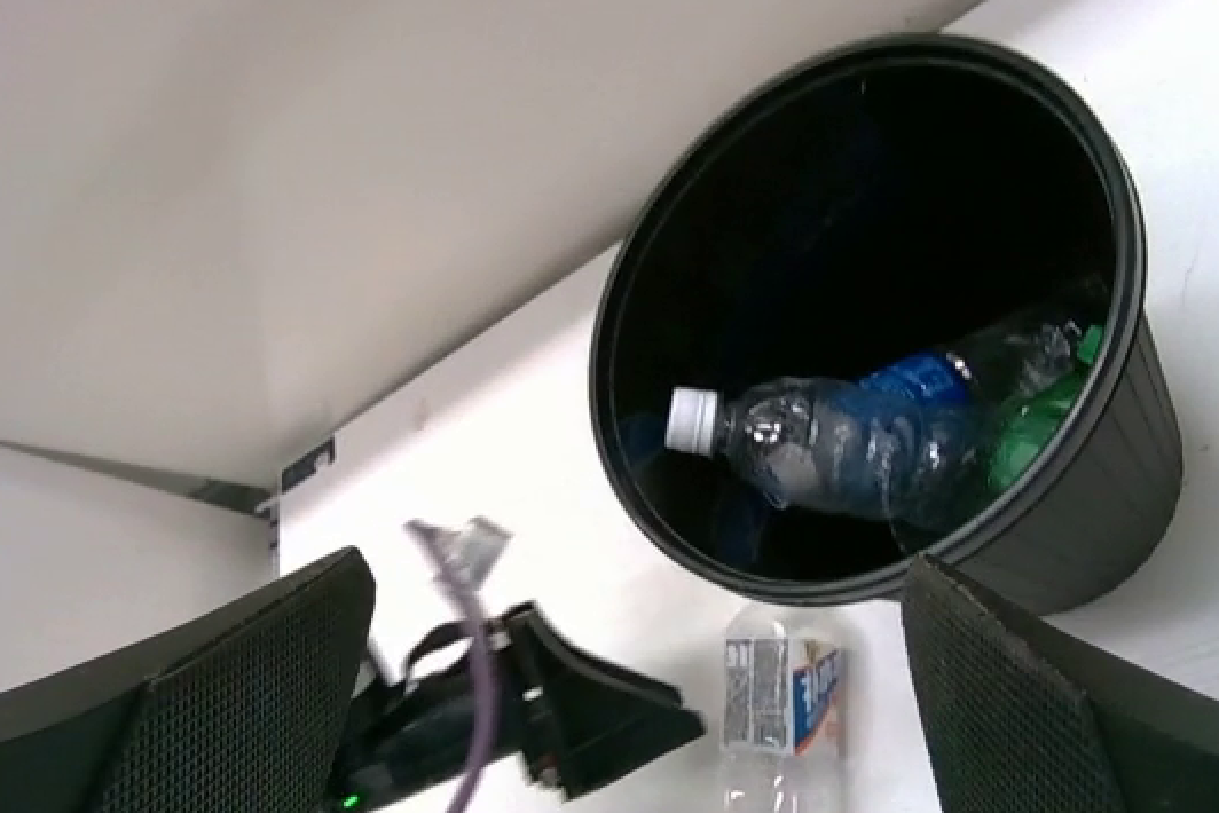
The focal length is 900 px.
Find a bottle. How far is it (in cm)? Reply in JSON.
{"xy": [780, 772], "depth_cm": 54.7}
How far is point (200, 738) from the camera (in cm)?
9.6
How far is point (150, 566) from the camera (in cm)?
101.5
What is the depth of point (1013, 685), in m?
0.099
